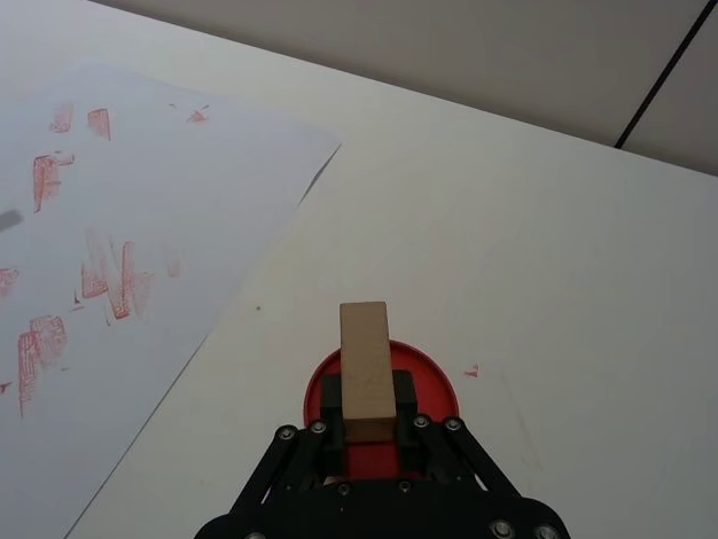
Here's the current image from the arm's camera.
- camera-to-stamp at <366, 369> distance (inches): 6.2
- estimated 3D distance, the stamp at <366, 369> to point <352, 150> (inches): 7.0
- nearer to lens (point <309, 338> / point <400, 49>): point <309, 338>
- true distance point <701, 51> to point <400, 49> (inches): 8.1
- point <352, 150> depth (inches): 11.6
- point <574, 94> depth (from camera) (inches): 13.5
